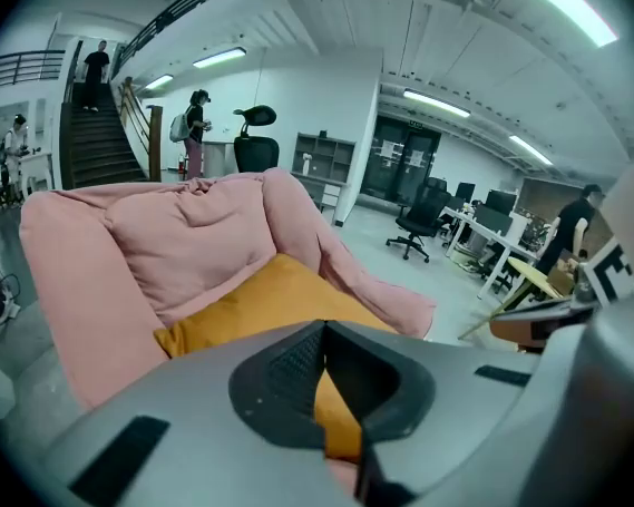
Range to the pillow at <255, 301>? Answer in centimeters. 27.7cm
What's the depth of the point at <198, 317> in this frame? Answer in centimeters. 21.3cm
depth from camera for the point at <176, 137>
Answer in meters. 1.563m
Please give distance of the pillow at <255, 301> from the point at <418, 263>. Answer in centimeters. 229.7cm
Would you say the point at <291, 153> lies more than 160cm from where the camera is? yes
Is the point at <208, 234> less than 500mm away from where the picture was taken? yes
